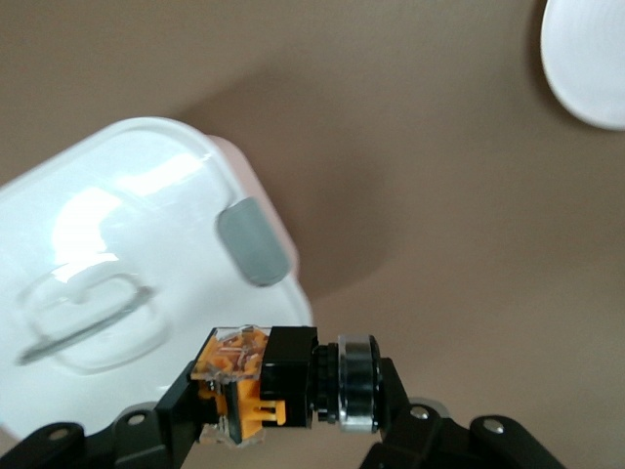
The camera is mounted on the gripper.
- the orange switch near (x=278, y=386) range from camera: 0.124 m.
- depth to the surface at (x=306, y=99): 0.385 m.
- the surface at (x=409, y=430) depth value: 0.103 m.
